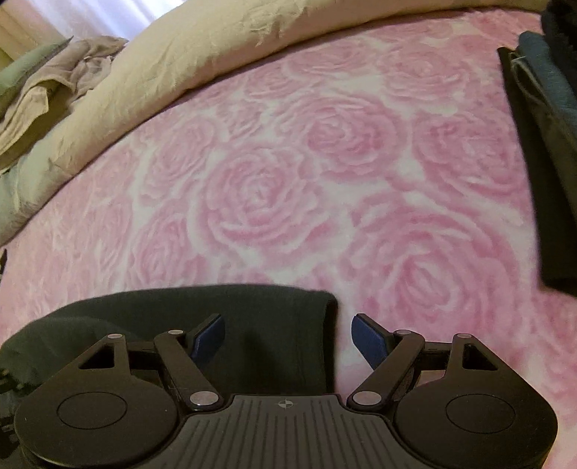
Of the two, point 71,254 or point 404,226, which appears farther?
point 71,254

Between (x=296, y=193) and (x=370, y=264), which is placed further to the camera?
(x=296, y=193)

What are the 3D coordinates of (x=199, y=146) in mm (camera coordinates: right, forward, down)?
(-112, 328, -112)

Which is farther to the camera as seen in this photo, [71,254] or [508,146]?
[71,254]

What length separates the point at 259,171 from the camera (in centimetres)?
26.7

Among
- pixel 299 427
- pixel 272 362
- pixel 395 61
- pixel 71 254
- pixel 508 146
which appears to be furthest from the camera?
pixel 71 254

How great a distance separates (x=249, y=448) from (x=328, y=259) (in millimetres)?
166

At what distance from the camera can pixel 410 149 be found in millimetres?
216

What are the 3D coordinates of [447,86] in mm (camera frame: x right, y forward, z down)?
(173, 236, -165)

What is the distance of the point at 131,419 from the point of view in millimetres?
41

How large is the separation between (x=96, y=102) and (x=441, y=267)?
2.000 ft

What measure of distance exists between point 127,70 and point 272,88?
29.8cm

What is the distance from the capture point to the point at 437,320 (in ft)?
0.502

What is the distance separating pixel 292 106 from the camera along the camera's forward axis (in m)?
0.297

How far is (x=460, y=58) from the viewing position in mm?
250

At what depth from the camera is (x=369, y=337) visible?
10.7cm

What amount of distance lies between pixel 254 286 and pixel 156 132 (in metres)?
0.353

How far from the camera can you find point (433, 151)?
0.683 ft

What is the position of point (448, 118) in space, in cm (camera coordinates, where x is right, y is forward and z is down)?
(15.2, 21.7, -11.3)

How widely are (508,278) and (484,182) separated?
0.261 feet

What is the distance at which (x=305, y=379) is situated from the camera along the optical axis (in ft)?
0.460

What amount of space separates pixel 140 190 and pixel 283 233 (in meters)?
0.235

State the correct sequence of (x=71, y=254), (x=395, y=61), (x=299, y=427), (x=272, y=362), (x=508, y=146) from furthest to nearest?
(x=71, y=254)
(x=395, y=61)
(x=508, y=146)
(x=272, y=362)
(x=299, y=427)
